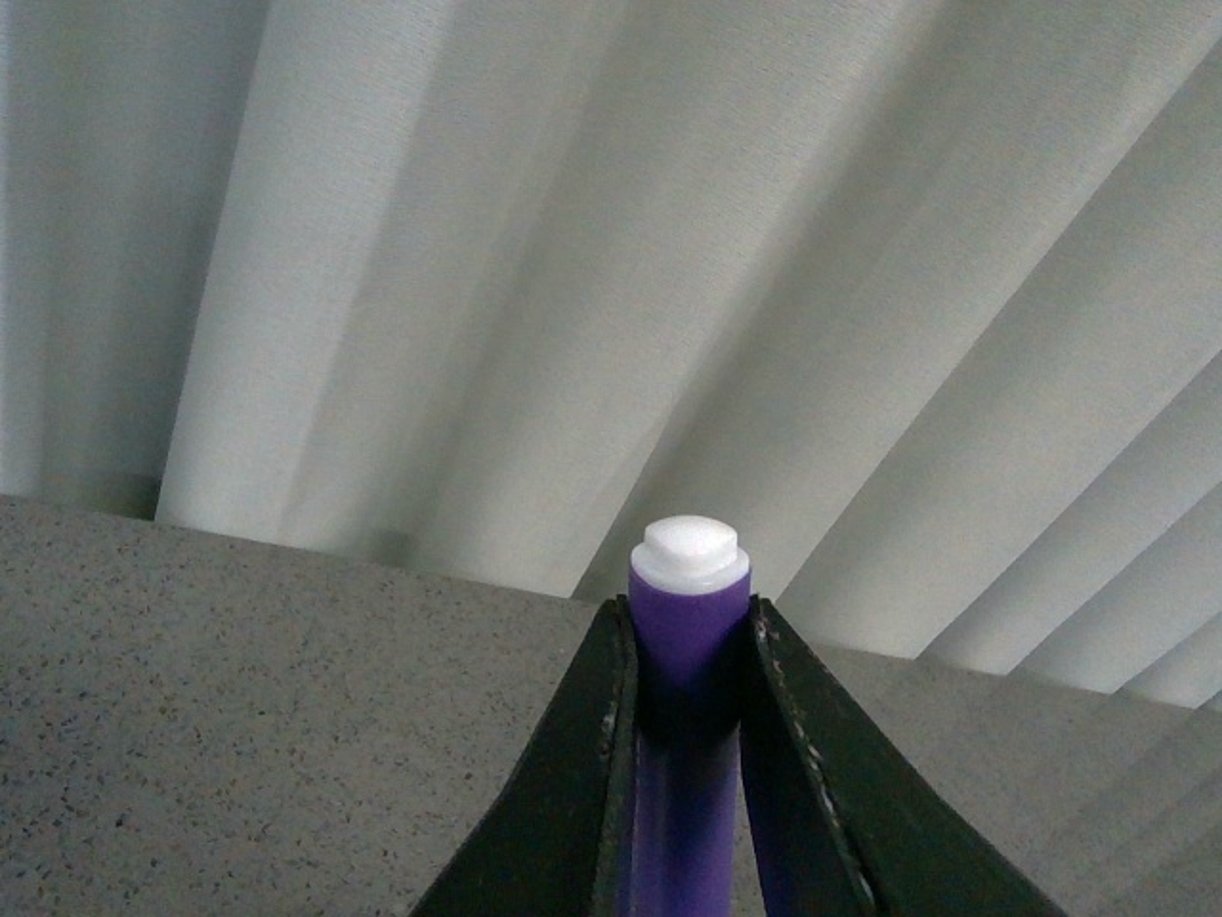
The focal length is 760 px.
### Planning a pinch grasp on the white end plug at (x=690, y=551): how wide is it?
0.014 m

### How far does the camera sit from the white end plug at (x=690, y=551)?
0.089 m

